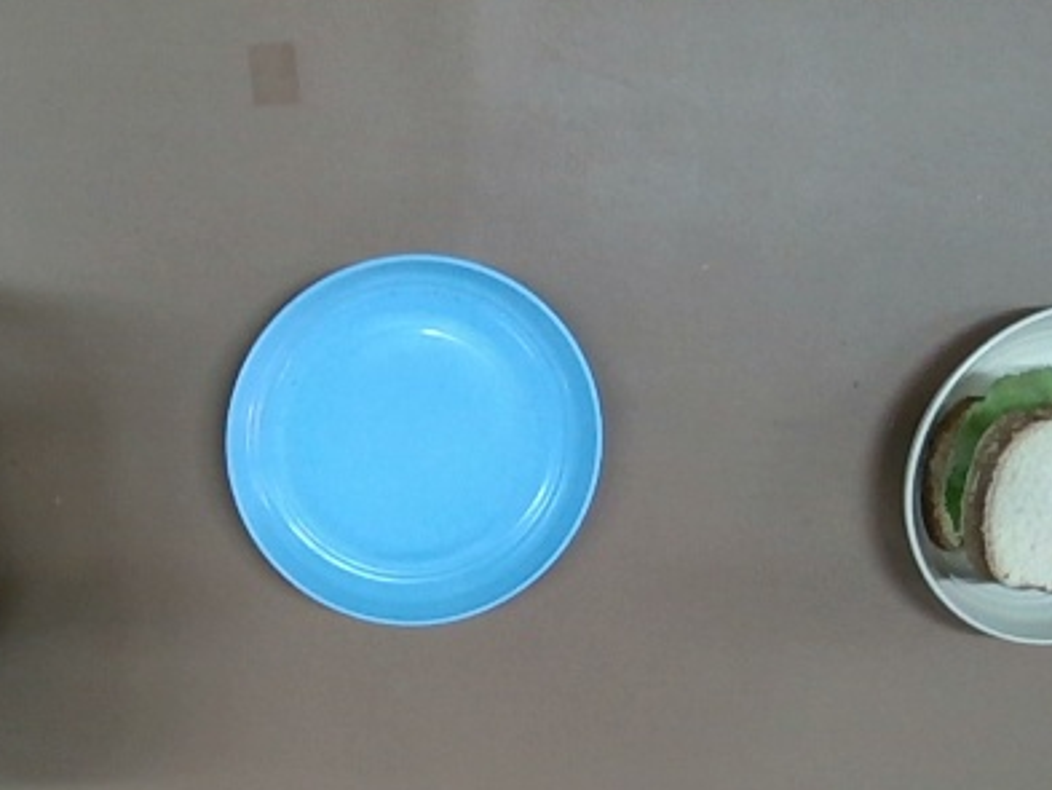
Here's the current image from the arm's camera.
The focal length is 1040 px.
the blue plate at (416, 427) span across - 0.199 m
